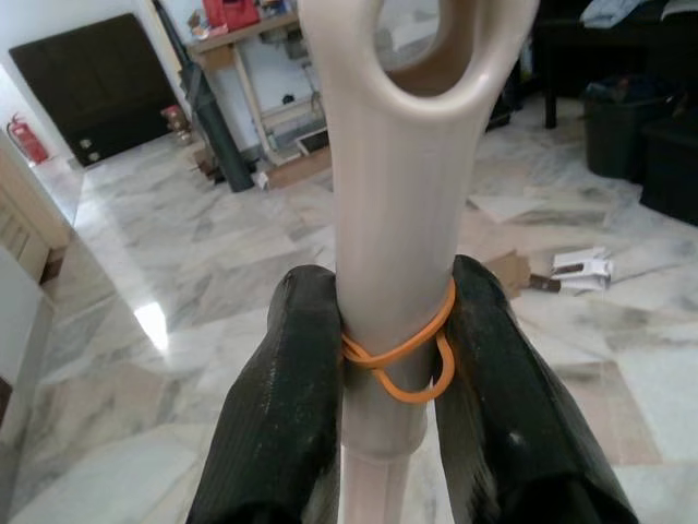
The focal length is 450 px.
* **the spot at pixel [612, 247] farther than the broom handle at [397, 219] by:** 1179 millimeters.
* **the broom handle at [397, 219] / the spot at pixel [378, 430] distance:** 51 millimeters.
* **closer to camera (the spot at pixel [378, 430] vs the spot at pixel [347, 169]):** The spot at pixel [347, 169].
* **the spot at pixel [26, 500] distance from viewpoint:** 1027 millimeters.
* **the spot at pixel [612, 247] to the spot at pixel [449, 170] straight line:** 1384 millimeters.
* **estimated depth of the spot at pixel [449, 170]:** 63 millimeters.
